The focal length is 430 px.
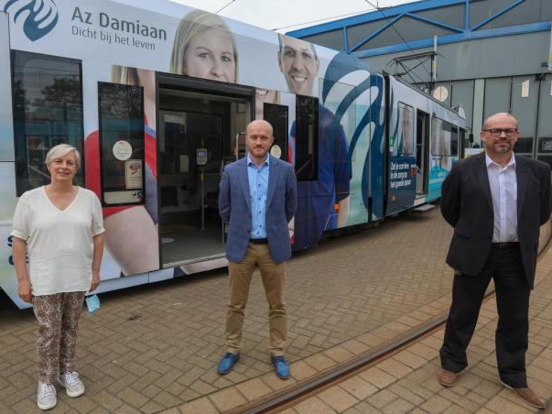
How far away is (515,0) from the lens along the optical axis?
18.7m

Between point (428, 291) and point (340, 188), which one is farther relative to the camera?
point (340, 188)

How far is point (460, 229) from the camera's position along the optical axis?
3013mm

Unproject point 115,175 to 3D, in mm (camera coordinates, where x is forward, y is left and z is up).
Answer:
(4268, 1593, 314)

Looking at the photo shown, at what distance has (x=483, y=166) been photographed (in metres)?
2.94

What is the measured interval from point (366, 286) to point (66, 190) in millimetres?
3852

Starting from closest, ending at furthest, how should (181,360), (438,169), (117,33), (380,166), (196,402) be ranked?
(196,402)
(181,360)
(117,33)
(380,166)
(438,169)

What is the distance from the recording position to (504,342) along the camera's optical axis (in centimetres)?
305

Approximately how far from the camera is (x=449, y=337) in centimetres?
318

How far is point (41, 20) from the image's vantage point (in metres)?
3.70

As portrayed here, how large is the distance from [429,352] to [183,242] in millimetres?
3890

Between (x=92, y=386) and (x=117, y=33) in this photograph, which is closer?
(x=92, y=386)

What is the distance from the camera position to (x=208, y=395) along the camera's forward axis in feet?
9.45

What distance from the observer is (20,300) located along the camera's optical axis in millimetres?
3717

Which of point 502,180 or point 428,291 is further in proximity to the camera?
point 428,291

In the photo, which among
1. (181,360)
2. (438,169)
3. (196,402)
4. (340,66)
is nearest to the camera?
(196,402)

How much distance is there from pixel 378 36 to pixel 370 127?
1661 centimetres

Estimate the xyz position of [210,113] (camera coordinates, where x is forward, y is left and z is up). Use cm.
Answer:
(803, 123, 175)

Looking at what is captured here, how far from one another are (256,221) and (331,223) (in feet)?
13.3

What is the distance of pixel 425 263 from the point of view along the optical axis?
21.9ft

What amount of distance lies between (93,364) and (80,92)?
240 centimetres

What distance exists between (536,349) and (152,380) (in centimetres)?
315

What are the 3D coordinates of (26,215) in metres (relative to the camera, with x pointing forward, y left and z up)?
(2.51, 1.47, -0.05)
